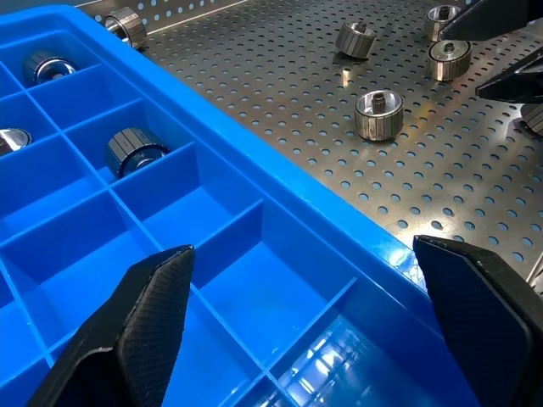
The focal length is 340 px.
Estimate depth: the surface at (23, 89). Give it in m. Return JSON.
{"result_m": 0.211}
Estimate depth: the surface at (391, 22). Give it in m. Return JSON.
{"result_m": 0.396}
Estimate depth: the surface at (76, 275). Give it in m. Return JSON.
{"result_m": 0.175}
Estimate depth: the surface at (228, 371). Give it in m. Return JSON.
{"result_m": 0.150}
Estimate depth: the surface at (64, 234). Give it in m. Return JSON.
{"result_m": 0.162}
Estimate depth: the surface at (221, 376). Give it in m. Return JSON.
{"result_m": 0.149}
